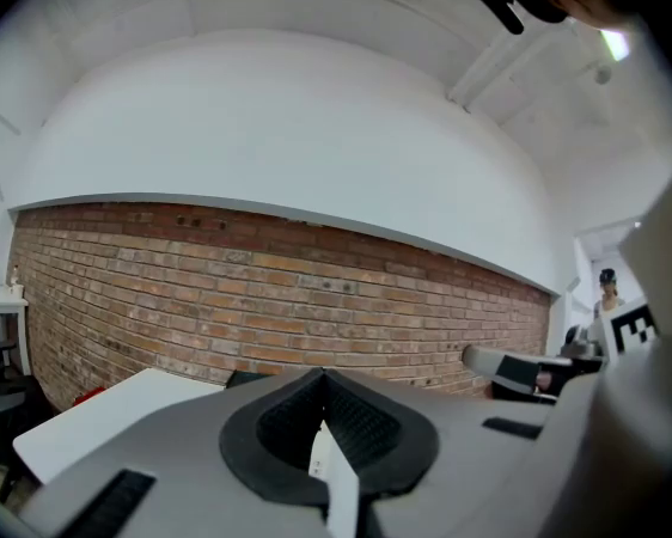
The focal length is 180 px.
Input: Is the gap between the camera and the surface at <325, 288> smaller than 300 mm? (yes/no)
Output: No
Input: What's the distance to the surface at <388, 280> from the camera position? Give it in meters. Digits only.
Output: 0.790
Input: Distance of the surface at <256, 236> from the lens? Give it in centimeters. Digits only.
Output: 67.1
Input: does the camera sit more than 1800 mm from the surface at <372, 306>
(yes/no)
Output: No
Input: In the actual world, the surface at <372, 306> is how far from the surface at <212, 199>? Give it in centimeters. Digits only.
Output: 74.7
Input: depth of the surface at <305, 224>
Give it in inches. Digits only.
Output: 28.8
